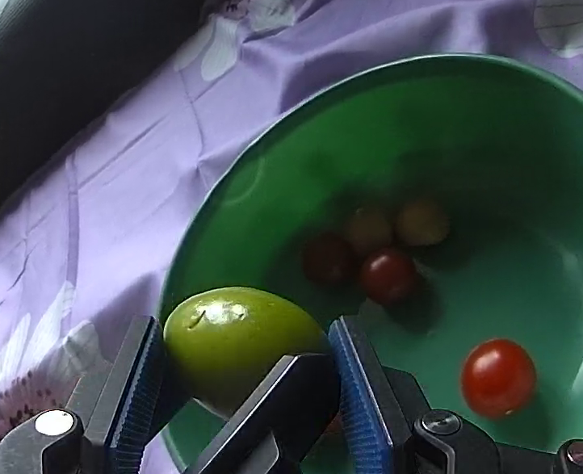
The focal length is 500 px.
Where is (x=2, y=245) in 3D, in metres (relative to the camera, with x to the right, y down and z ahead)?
(-0.361, 0.016, 0.553)

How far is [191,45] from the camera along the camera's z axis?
51.4 cm

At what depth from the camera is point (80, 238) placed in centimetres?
44.3

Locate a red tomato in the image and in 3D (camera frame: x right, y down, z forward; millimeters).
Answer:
(497, 375), at (78, 53, 172)

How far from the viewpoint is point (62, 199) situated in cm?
50.5

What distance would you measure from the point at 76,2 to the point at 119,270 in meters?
0.372

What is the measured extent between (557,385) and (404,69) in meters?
0.150

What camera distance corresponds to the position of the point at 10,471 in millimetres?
61

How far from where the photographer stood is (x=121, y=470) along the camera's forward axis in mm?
75

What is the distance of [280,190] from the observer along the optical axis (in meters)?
0.256

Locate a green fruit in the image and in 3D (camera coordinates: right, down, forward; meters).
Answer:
(232, 341), at (-0.013, 0.023, 0.108)

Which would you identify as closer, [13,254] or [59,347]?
[59,347]

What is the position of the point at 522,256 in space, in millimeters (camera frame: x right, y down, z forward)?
(106, 10, 211)

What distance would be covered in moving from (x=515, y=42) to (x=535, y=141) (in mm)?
114

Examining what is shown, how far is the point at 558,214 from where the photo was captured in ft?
0.645

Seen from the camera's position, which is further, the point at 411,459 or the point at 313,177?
the point at 313,177

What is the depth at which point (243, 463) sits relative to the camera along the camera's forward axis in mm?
86

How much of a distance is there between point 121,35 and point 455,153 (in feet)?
1.540

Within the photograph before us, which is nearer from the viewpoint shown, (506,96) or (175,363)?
(175,363)
